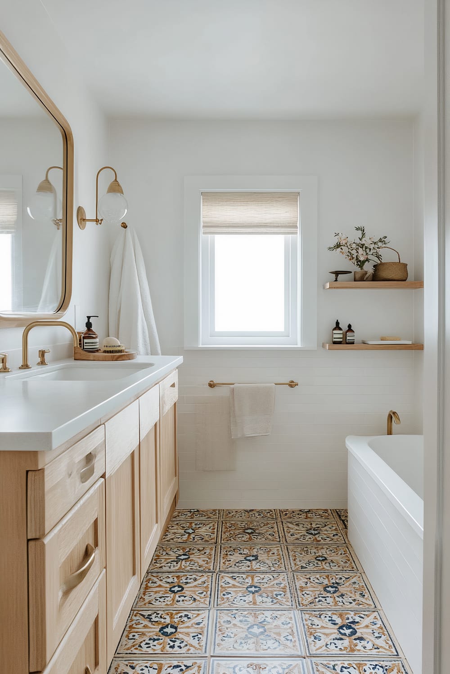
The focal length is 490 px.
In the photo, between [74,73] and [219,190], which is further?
[219,190]

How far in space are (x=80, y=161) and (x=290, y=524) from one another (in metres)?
2.36

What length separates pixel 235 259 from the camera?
3.25 m

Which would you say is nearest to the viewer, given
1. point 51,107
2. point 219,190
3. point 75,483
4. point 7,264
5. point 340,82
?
point 75,483

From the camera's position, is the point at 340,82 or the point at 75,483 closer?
the point at 75,483

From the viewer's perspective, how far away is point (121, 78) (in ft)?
8.66

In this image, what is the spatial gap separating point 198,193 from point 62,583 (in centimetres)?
256

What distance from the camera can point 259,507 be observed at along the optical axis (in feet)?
10.4

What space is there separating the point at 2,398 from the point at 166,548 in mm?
1673

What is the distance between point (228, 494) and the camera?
318 cm

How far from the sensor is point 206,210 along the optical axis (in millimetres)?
3166

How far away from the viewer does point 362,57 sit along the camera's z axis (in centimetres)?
244

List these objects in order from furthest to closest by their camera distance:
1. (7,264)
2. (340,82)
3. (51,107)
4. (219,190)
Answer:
(219,190)
(340,82)
(51,107)
(7,264)

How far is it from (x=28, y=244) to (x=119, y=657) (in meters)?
1.57

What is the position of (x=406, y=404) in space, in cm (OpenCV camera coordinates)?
(116, 43, 316)

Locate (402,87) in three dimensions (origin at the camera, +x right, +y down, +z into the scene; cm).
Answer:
(98, -138, 273)

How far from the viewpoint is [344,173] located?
124 inches

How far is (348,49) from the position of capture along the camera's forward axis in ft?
7.75

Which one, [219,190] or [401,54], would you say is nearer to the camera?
[401,54]

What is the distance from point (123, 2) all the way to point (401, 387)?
2560mm

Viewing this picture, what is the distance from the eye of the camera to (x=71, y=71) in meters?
2.47

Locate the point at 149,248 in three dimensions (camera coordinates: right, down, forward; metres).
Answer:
(-0.48, -0.57, 3.17)

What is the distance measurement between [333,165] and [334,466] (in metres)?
1.93
